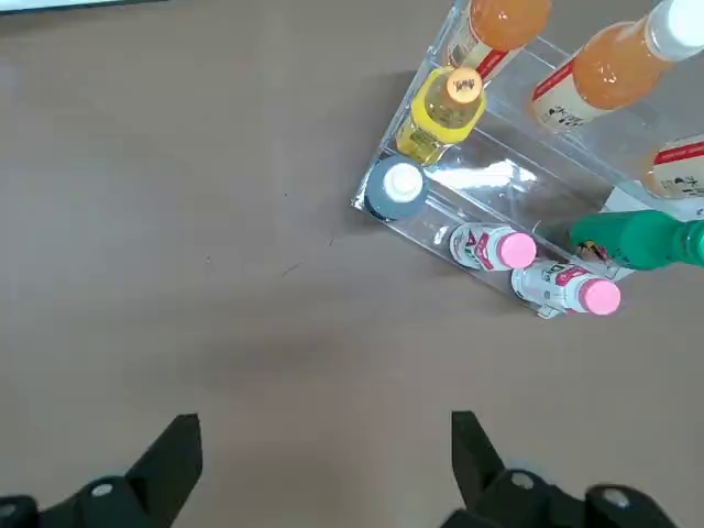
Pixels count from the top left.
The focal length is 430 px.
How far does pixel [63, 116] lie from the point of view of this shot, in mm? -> 638 mm
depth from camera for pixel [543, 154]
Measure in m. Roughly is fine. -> 0.57 m
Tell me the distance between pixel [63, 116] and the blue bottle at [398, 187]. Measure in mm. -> 547 mm
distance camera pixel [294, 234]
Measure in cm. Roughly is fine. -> 65 cm
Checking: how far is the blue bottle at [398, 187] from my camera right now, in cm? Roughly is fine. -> 43 cm
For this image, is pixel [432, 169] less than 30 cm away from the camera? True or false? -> false
